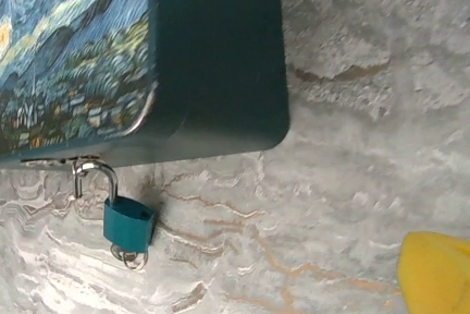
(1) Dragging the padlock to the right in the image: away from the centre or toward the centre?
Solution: toward the centre
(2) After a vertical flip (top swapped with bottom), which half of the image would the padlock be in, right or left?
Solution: left
